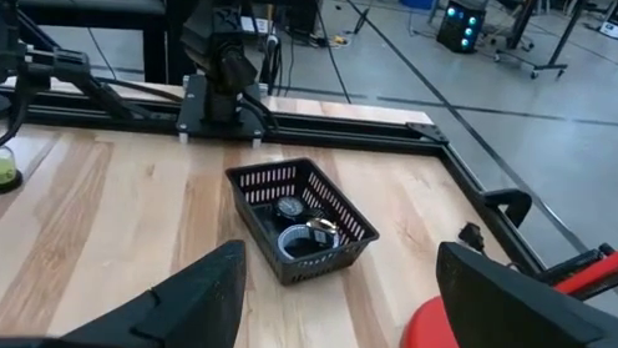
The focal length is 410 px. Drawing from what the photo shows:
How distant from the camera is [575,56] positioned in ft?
16.97

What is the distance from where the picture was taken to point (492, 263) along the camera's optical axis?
3.59 inches

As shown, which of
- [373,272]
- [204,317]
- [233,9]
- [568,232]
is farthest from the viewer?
[568,232]

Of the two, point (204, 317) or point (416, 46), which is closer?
point (204, 317)

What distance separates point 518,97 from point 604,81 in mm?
1678

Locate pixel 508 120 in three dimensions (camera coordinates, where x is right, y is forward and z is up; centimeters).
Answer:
(160.5, 329.6, 42.9)

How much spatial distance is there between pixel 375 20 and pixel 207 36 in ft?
16.54

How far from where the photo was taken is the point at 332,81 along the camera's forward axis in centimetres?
331.8

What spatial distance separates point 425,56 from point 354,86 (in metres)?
1.50

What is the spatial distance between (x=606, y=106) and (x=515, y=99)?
1.04 metres

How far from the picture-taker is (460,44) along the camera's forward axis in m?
4.63

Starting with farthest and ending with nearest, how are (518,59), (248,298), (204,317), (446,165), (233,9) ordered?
(518,59) → (446,165) → (233,9) → (248,298) → (204,317)

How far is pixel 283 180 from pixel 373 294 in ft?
0.58

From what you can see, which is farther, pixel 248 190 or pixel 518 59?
pixel 518 59

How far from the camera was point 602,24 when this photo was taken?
5.56 meters

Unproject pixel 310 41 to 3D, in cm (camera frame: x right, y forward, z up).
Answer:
(1.6, 403.9, 129.2)

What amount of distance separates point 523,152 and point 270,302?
9.499 ft

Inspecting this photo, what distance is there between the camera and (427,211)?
1.829 feet

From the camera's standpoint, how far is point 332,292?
40.9cm

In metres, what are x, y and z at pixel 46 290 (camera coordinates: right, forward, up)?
(-0.233, 0.353, -0.103)

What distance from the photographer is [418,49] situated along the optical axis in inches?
179.87

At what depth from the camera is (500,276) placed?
0.273ft

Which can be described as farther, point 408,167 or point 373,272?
point 408,167
